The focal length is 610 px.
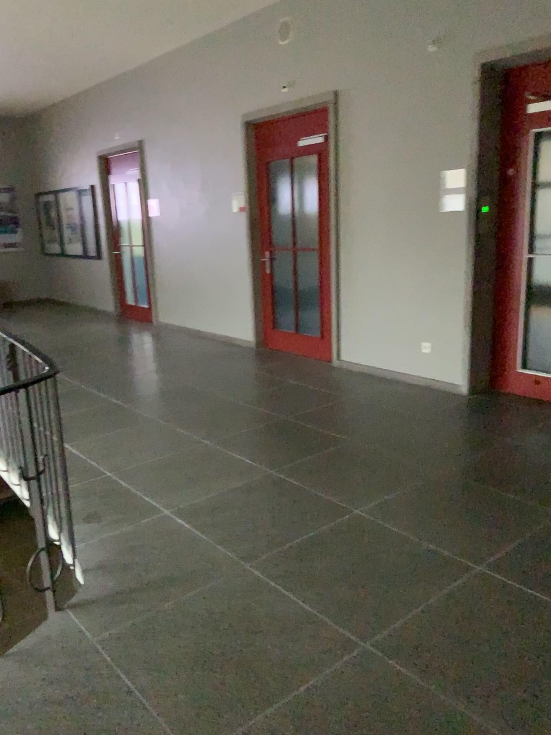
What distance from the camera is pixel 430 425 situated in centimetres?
417

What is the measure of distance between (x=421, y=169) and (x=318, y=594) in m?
3.47

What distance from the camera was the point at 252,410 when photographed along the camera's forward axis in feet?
15.2

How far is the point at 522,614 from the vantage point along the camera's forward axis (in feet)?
7.23

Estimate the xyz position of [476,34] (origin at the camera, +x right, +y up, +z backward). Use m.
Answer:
(1.40, 2.25, -4.23)

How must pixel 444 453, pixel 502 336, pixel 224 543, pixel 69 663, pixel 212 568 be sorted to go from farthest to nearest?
pixel 502 336
pixel 444 453
pixel 224 543
pixel 212 568
pixel 69 663

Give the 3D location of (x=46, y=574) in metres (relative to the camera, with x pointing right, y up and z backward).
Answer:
(-0.88, -0.83, -2.35)

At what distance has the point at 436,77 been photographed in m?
4.47

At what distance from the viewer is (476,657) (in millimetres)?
1995

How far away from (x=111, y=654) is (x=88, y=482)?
1522 millimetres

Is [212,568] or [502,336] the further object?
[502,336]

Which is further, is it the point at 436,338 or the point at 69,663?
the point at 436,338

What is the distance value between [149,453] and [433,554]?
197 cm

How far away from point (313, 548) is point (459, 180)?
3058mm

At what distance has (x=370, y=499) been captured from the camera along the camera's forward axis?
10.3ft

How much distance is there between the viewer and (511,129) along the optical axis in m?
4.39

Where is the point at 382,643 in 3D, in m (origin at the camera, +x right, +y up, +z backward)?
(0.37, -0.97, -2.08)

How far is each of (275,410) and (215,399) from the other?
1.95 feet

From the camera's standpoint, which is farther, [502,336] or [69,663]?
[502,336]

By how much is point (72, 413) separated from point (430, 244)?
10.1 feet

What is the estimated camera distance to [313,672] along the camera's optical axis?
1963mm

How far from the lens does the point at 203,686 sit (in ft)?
6.31

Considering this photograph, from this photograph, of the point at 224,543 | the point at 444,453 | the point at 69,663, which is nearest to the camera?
the point at 69,663
